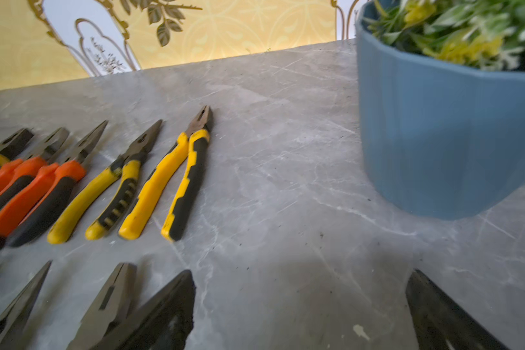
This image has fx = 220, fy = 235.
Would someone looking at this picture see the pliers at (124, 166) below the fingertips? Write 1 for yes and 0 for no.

0

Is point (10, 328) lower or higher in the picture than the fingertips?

Lower

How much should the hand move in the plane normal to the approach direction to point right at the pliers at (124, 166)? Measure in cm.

Left by 19.1 centimeters, down by 2.8 centimeters

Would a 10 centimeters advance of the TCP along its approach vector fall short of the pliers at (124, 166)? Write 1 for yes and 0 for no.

1

